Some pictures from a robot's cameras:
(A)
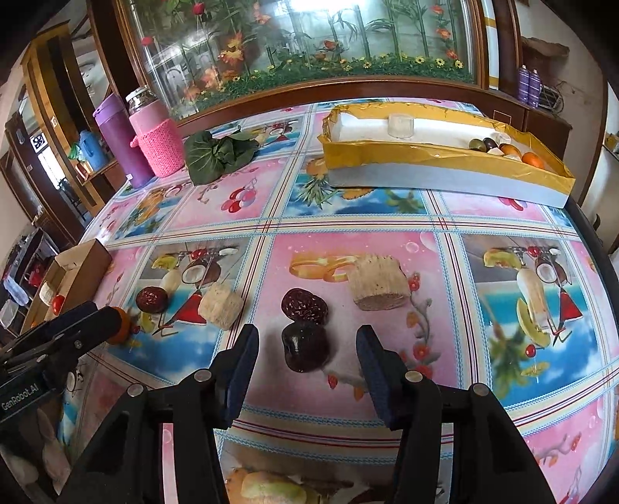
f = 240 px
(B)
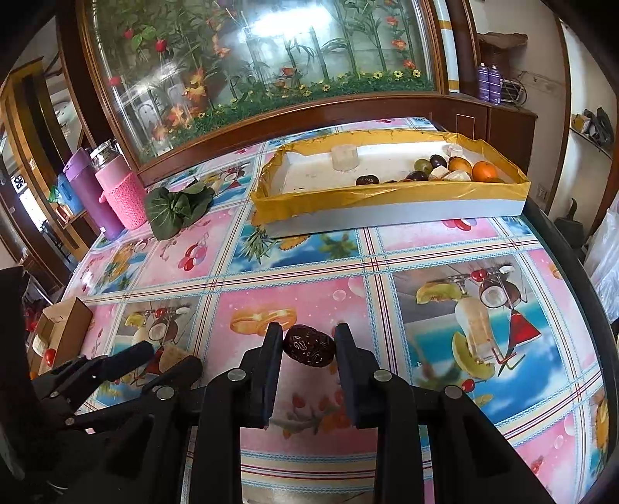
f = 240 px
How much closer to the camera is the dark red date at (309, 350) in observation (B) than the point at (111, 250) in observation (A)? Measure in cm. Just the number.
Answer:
14.8
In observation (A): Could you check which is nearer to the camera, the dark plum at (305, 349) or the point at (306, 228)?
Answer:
dark plum at (305, 349)
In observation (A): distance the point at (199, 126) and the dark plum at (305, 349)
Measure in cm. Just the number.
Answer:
142.2
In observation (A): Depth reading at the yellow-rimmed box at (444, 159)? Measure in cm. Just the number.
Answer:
15.9
